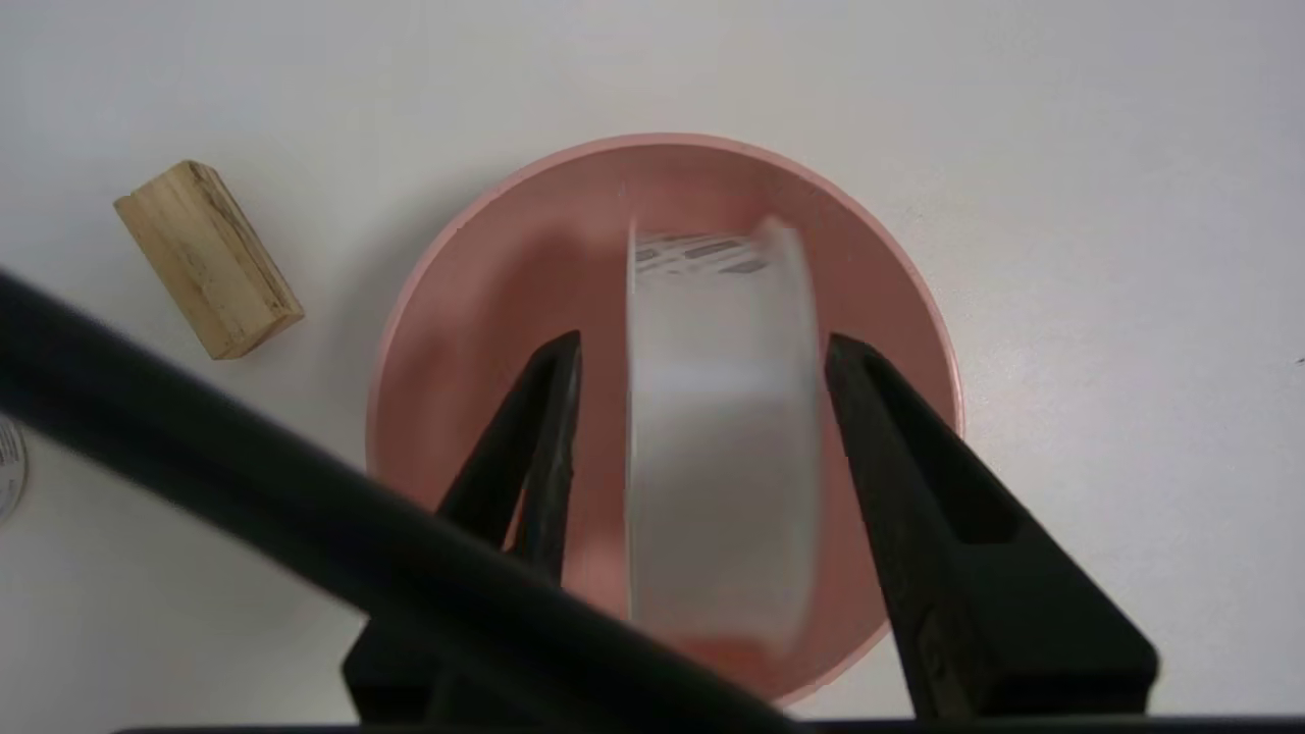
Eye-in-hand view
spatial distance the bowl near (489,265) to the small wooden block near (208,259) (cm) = 11.1
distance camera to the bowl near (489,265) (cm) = 18.4
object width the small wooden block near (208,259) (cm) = 3.4
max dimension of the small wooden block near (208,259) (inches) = 2.5
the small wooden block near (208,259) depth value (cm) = 22.1
